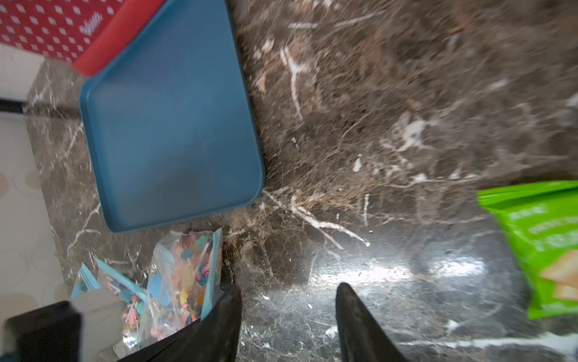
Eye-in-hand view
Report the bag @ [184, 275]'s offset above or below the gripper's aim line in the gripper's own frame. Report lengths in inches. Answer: 6 down
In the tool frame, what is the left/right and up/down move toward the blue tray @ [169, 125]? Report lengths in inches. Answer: 7 to the left; 1 up
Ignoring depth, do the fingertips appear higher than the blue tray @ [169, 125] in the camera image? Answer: no
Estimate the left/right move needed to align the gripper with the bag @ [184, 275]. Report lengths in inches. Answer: 6 to the left
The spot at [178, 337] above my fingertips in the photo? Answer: no
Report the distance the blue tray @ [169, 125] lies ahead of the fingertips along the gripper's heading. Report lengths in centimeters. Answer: 22
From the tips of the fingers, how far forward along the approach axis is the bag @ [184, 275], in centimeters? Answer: 14
